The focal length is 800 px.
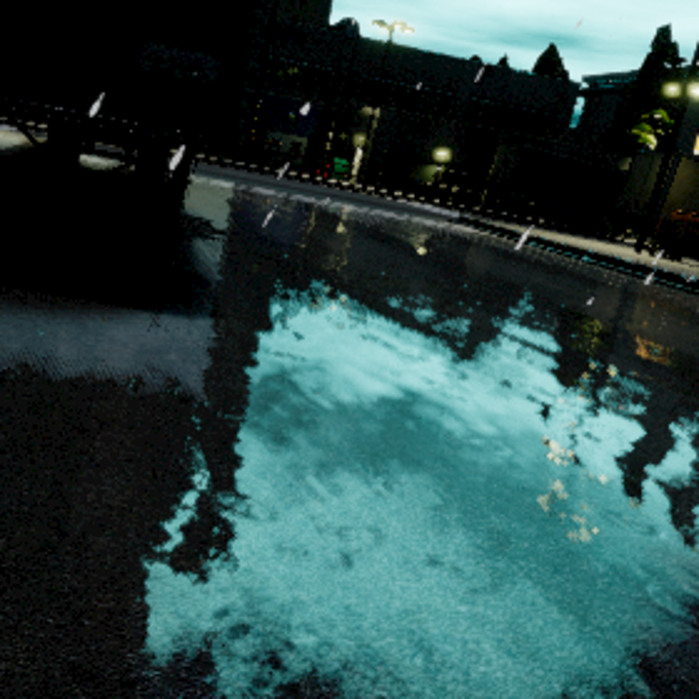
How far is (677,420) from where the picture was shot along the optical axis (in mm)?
6288

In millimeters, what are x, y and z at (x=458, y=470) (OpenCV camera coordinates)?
(457, 552, 4024)

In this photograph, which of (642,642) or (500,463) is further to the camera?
(500,463)

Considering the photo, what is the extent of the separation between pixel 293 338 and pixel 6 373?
2.58 meters

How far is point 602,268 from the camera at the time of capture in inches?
866

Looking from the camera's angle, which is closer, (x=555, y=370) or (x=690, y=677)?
(x=690, y=677)

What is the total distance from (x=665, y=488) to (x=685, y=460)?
2.37 feet

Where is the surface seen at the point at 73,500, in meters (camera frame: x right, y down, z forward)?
(-0.96, 0.52, 2.65)

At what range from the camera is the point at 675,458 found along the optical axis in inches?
207

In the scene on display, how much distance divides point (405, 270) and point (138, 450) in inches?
351

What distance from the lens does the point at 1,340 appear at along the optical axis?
4098 mm

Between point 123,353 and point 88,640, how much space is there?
265 centimetres

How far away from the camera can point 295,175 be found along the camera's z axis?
45250 millimetres

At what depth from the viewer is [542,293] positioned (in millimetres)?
12838

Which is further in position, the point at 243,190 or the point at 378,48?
the point at 378,48

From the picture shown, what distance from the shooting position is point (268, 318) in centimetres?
638

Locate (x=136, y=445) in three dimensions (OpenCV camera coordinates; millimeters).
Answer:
(-900, 396, 3246)

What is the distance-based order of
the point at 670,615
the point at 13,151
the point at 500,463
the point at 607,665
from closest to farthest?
the point at 607,665 → the point at 670,615 → the point at 500,463 → the point at 13,151

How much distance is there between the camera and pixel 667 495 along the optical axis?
450 centimetres

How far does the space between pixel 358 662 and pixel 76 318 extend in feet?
11.0

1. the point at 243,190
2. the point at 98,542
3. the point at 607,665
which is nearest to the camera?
the point at 98,542

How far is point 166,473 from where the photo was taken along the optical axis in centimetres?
308

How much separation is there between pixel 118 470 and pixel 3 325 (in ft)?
6.24
